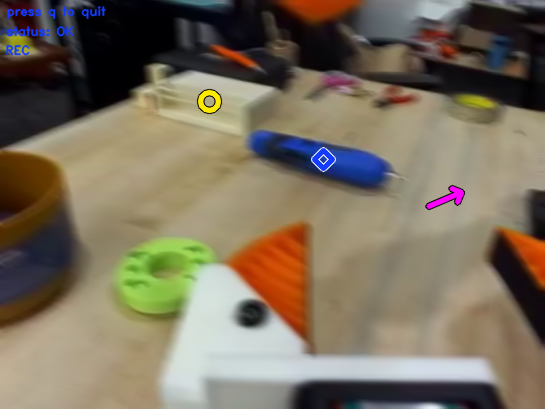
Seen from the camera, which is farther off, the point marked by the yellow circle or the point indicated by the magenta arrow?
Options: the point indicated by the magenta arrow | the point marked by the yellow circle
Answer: the point marked by the yellow circle
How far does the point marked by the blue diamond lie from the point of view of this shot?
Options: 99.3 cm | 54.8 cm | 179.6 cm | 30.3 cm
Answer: 54.8 cm
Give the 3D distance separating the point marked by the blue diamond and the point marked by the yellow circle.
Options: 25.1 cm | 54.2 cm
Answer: 25.1 cm
